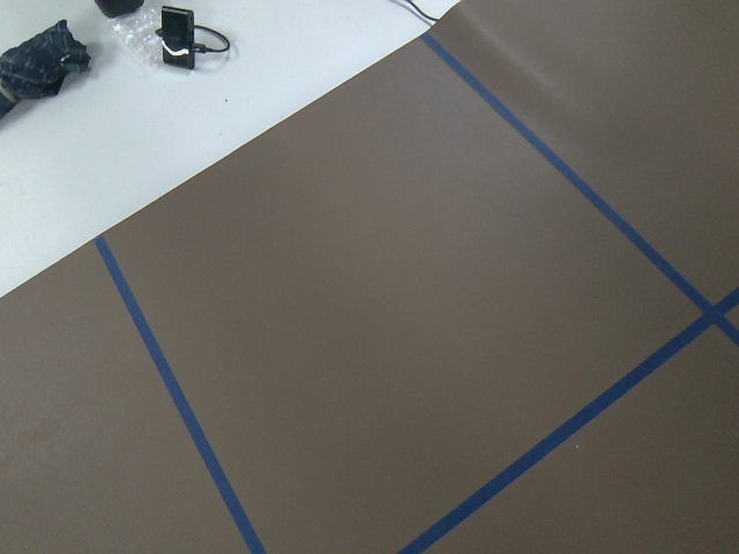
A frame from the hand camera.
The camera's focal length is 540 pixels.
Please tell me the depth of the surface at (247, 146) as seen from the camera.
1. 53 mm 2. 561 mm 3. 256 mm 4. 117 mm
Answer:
2. 561 mm
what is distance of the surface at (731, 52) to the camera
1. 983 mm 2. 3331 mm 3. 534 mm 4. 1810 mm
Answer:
3. 534 mm
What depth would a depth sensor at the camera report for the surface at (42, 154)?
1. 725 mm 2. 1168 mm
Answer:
1. 725 mm
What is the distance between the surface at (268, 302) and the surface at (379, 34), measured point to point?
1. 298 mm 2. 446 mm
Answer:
2. 446 mm
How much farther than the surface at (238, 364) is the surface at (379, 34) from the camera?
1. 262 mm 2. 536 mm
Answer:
1. 262 mm
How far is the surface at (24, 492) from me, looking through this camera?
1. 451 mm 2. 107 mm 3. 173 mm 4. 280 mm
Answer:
1. 451 mm
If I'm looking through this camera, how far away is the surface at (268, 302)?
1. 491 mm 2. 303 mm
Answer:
1. 491 mm
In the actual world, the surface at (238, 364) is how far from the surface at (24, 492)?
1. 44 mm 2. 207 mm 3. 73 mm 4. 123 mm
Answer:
2. 207 mm
